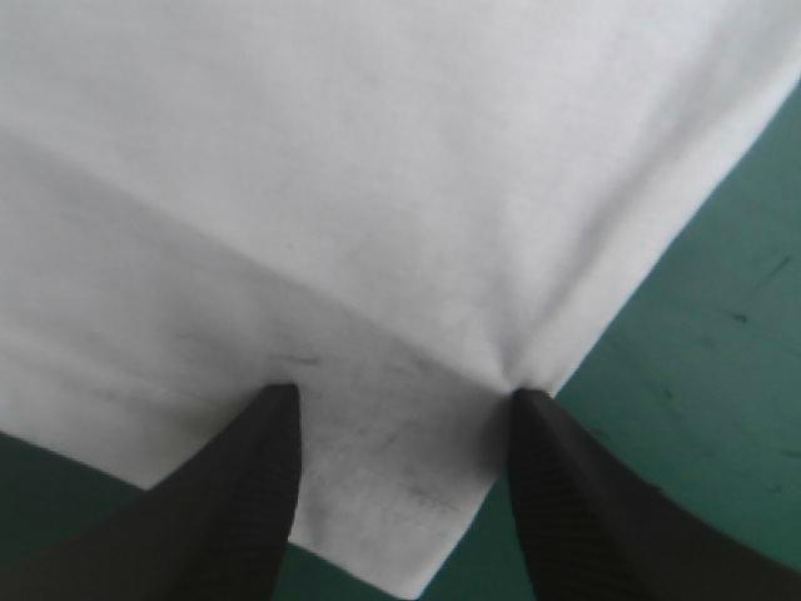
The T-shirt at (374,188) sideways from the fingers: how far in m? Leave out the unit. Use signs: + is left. 0.005
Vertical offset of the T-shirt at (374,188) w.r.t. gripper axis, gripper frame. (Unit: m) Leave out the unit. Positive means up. 0.051
